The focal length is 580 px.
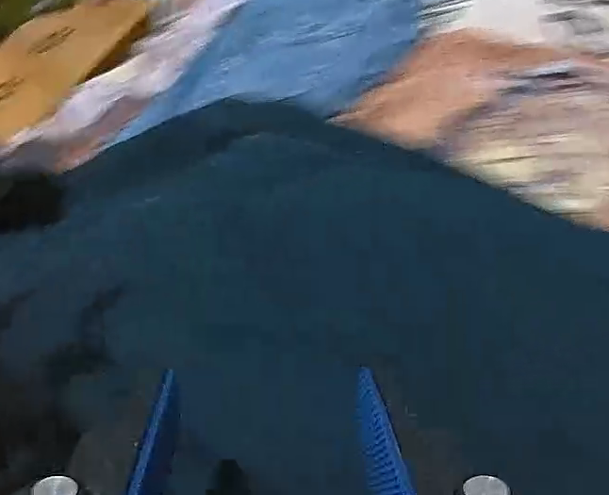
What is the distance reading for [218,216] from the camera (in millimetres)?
268

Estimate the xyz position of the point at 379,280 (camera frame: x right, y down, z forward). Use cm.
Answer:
(2.9, 1.3, 22.5)

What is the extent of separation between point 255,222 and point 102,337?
0.084 meters

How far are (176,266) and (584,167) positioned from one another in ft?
0.717

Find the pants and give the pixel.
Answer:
(469,302)

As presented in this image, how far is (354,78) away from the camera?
385 mm

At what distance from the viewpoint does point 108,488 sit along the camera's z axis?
7.6cm

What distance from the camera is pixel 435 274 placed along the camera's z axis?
221 mm

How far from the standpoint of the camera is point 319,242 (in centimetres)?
24.4

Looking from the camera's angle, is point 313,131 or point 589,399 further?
point 313,131

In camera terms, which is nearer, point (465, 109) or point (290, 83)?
point (465, 109)

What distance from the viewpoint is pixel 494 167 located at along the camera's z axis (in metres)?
0.296

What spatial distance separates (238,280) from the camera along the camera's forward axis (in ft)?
0.779

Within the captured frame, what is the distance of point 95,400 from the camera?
0.663 ft

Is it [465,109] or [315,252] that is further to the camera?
[465,109]

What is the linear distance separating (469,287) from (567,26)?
27.1 cm

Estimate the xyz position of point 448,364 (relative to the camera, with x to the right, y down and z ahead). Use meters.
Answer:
(0.050, 0.040, 0.193)
